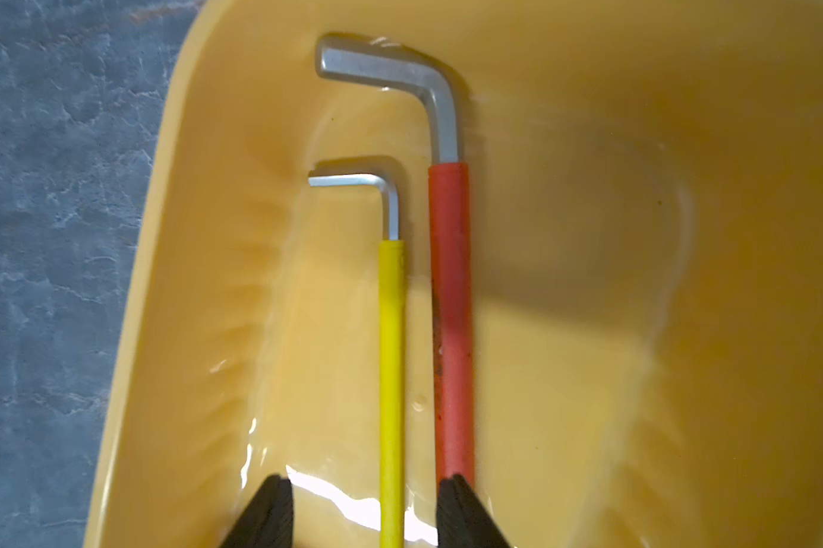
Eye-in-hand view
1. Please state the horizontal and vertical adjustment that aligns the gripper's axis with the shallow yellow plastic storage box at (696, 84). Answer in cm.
9 cm to the right; 8 cm up
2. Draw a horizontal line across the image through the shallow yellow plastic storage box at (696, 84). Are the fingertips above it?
no
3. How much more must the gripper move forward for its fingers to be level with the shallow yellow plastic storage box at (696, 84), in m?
about 0.05 m
